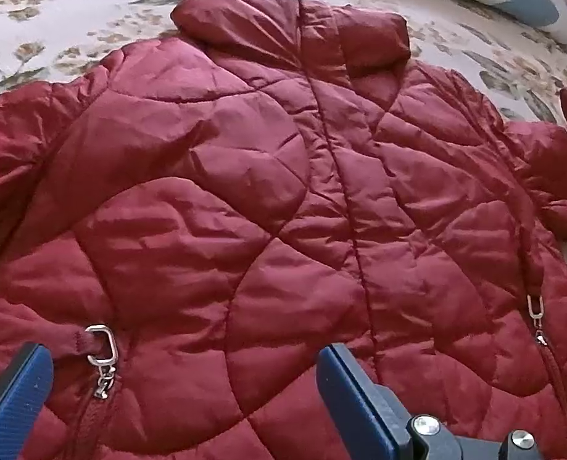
In the real scene, the spot at pixel (136, 383) and the spot at pixel (405, 342) are separated by fifteen centimetres, point to point.
Along the camera's viewing axis, the spot at pixel (173, 139) is twenty-three centimetres out.
Taking depth into account, the spot at pixel (183, 372) and the spot at pixel (480, 178) are twenty-nine centimetres apart.
